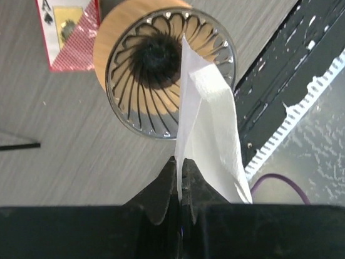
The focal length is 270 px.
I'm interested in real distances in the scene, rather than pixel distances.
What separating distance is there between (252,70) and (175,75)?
0.529 ft

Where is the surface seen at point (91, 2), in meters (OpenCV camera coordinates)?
(-0.089, -0.141, 0.301)

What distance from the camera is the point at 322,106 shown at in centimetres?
43.0

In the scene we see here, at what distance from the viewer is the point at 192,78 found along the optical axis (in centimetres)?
13.5

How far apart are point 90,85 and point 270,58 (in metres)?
0.25

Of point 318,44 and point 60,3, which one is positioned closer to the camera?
point 60,3

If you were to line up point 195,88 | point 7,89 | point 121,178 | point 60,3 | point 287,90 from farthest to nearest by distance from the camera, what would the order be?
point 121,178
point 287,90
point 7,89
point 60,3
point 195,88

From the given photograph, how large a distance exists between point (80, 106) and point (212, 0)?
0.732ft

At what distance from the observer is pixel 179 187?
9.6 centimetres

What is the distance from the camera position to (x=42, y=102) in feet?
1.20

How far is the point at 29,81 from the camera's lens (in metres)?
0.35

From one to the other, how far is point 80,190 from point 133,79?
0.878 feet

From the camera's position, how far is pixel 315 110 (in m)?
0.43

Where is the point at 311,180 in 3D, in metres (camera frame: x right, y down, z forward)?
(0.266, 0.097, 0.504)

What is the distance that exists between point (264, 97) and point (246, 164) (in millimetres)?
122

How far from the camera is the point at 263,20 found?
0.36 m

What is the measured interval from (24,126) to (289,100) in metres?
0.39

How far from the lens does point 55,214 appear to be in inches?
1.33

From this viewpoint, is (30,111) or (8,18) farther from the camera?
(30,111)

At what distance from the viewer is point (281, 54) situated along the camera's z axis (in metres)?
0.38

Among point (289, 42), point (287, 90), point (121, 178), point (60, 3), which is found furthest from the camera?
point (121, 178)

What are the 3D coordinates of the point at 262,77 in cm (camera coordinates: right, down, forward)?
(13.3, -7.7, 39.5)

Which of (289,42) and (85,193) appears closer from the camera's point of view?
(289,42)
